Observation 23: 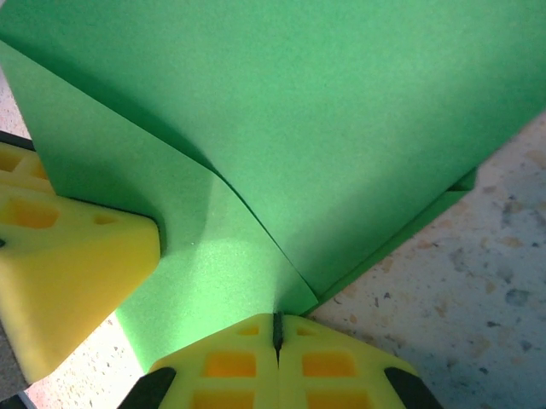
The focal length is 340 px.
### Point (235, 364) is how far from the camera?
Roughly 7.1 cm

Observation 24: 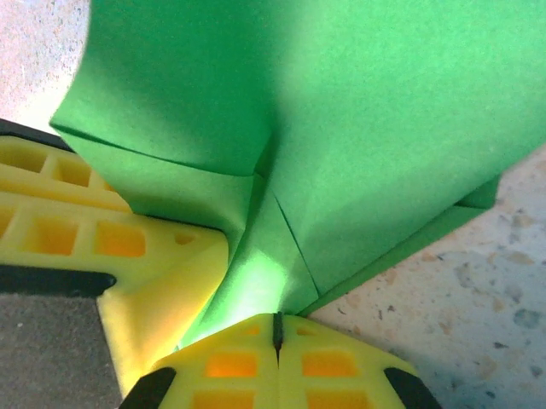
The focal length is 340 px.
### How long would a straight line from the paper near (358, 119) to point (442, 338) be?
Roughly 4.6 cm

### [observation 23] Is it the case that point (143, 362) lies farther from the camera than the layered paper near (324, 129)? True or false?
True

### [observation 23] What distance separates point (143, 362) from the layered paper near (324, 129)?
Roughly 11.0 cm

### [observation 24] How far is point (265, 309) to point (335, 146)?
Roughly 5.0 cm

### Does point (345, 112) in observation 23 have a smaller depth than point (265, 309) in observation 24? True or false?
True

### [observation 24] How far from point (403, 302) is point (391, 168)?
Roughly 2.8 cm

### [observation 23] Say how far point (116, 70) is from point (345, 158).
Roughly 6.0 cm

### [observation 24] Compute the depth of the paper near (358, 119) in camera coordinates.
Roughly 6.3 cm

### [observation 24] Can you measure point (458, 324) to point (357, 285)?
Roughly 2.2 cm

